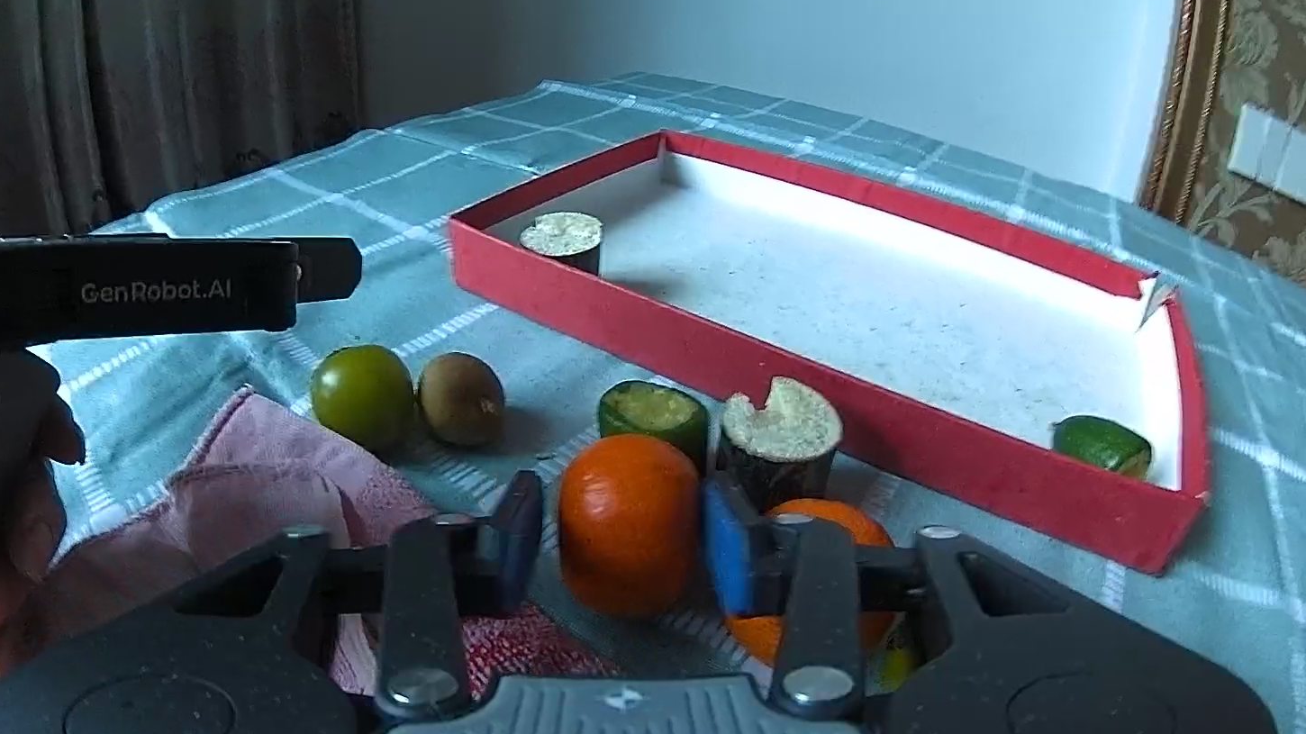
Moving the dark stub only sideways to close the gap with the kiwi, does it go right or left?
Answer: left
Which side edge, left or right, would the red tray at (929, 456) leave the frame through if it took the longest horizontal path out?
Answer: left
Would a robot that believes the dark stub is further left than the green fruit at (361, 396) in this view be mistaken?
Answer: yes
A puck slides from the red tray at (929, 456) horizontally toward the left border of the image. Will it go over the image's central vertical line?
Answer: yes
